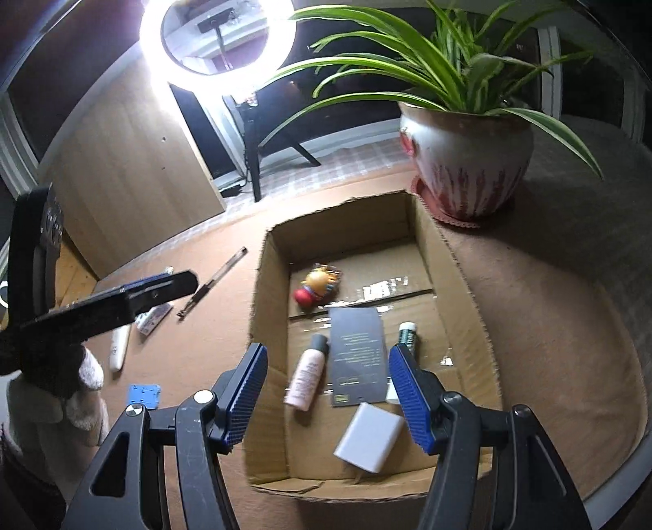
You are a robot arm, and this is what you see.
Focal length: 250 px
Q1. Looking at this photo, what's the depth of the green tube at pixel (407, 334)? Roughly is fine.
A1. Roughly 21 centimeters

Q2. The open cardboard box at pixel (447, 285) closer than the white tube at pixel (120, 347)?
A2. Yes

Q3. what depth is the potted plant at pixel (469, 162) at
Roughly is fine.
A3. Roughly 19 centimeters

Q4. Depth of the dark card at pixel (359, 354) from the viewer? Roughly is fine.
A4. Roughly 22 centimeters

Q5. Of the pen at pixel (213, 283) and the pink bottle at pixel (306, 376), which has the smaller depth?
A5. The pink bottle

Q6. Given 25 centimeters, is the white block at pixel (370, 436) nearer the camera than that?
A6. Yes

